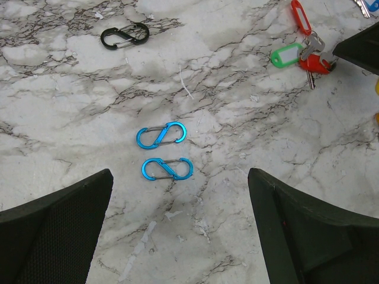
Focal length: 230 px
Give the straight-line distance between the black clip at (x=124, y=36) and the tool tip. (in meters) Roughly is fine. around 0.17 m
